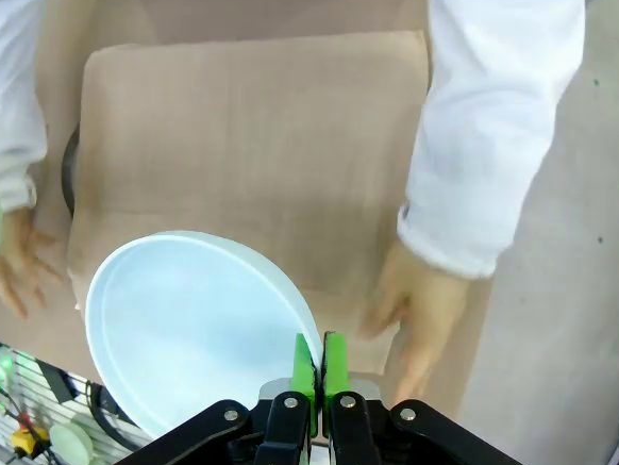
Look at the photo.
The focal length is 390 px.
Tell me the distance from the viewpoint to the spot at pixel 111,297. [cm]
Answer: 15.5 cm
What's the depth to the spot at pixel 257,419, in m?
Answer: 0.102 m
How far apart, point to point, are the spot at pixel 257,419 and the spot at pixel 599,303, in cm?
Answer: 161.6 cm
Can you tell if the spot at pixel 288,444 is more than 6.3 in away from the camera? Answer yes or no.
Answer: no
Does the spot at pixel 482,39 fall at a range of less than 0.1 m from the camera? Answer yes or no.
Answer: no
